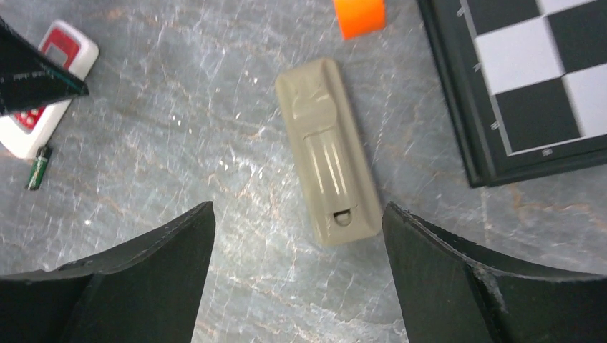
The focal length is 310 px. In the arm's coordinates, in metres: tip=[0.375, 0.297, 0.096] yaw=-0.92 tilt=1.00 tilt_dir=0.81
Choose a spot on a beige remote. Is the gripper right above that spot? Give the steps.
Beige remote: at (329, 150)
Spot straight below the gripper: (321, 205)
Gap right in the image ~ 0.006 m
Gap up in the image ~ 0.037 m
Image right, in the arm's axes = (cos(yaw), sin(yaw)) = (cos(-0.92), sin(-0.92)) = (0.606, -0.796)
Image up, in the arm's axes = (-sin(yaw), cos(yaw)) = (0.796, 0.606)
Move = gap right * image right + gap up * image up = 0.006 * (0.606, -0.796) + 0.037 * (0.796, 0.606) = (0.033, 0.018) m
New position = tip + move = (0.375, 0.297) + (0.033, 0.018) = (0.408, 0.315) m
Length of the move = sqrt(0.033**2 + 0.018**2) = 0.038 m
Lined up (within 0.02 m)? 0.038 >= 0.02, so no
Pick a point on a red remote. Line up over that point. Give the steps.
Red remote: at (63, 46)
Spot straight below the gripper: (321, 205)
Gap right in the image ~ -0.244 m
Gap up in the image ~ 0.145 m
Image right, in the arm's axes = (cos(yaw), sin(yaw)) = (cos(-0.92), sin(-0.92)) = (0.606, -0.796)
Image up, in the arm's axes = (-sin(yaw), cos(yaw)) = (0.796, 0.606)
Move = gap right * image right + gap up * image up = -0.244 * (0.606, -0.796) + 0.145 * (0.796, 0.606) = (-0.032, 0.282) m
New position = tip + move = (0.375, 0.297) + (-0.032, 0.282) = (0.343, 0.579) m
Length of the move = sqrt((-0.032)**2 + 0.282**2) = 0.284 m
Lined up already (within 0.02 m)? 0.284 >= 0.02, so no
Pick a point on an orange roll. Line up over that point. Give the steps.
Orange roll: at (359, 16)
Spot straight below the gripper: (321, 205)
Gap right in the image ~ 0.027 m
Gap up in the image ~ 0.130 m
Image right, in the arm's axes = (cos(yaw), sin(yaw)) = (cos(-0.92), sin(-0.92)) = (0.606, -0.796)
Image up, in the arm's axes = (-sin(yaw), cos(yaw)) = (0.796, 0.606)
Move = gap right * image right + gap up * image up = 0.027 * (0.606, -0.796) + 0.130 * (0.796, 0.606) = (0.120, 0.057) m
New position = tip + move = (0.375, 0.297) + (0.120, 0.057) = (0.495, 0.354) m
Length of the move = sqrt(0.120**2 + 0.057**2) = 0.133 m
Lined up already (within 0.02 m)? 0.133 >= 0.02, so no
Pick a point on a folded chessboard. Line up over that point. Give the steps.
Folded chessboard: at (530, 78)
Spot straight below the gripper: (321, 205)
Gap right in the image ~ 0.120 m
Gap up in the image ~ 0.070 m
Image right, in the arm's axes = (cos(yaw), sin(yaw)) = (cos(-0.92), sin(-0.92)) = (0.606, -0.796)
Image up, in the arm's axes = (-sin(yaw), cos(yaw)) = (0.796, 0.606)
Move = gap right * image right + gap up * image up = 0.120 * (0.606, -0.796) + 0.070 * (0.796, 0.606) = (0.128, -0.053) m
New position = tip + move = (0.375, 0.297) + (0.128, -0.053) = (0.503, 0.244) m
Length of the move = sqrt(0.128**2 + (-0.053)**2) = 0.139 m
Lined up already (within 0.02 m)? 0.139 >= 0.02, so no
